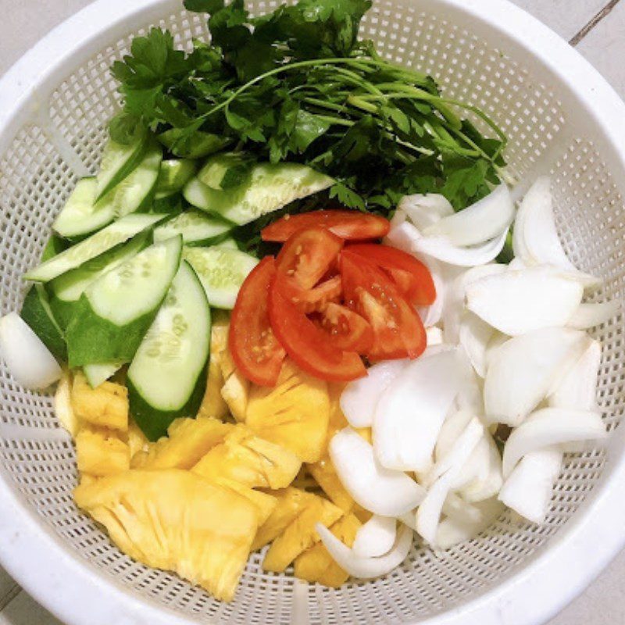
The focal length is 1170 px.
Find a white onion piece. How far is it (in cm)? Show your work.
Location: (446, 481)
Endpoints: (421, 536), (476, 417)
Span in pixels = √((476 - 421)² + (536 - 417)²) = 131 px
Physical span ≈ 5.9 cm
Depth = focal length × physical span / span in pixels = 1170 × 5.9 / 131 = 52.7 cm
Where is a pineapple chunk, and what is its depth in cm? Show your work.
Location: (176, 523)
Endpoints: (79, 486), (248, 555)
Span in pixels = √((248 - 79)² + (555 - 486)²) = 183 px
Physical span ≈ 7.9 cm
Depth = focal length × physical span / span in pixels = 1170 × 7.9 / 183 = 50.5 cm
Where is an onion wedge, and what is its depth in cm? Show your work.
Location: (416, 409)
Endpoints: (387, 467), (451, 348)
Span in pixels = √((451 - 387)² + (467 - 348)²) = 135 px
Physical span ≈ 6.2 cm
Depth = focal length × physical span / span in pixels = 1170 × 6.2 / 135 = 53.7 cm
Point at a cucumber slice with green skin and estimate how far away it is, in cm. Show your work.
Location: (173, 358)
Endpoints: (151, 439), (194, 272)
Span in pixels = √((194 - 151)² + (439 - 272)²) = 172 px
Physical span ≈ 8.0 cm
Depth = focal length × physical span / span in pixels = 1170 × 8.0 / 172 = 54.4 cm
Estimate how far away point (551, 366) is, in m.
0.53
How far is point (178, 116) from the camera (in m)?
0.53
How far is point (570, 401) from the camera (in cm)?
53.7
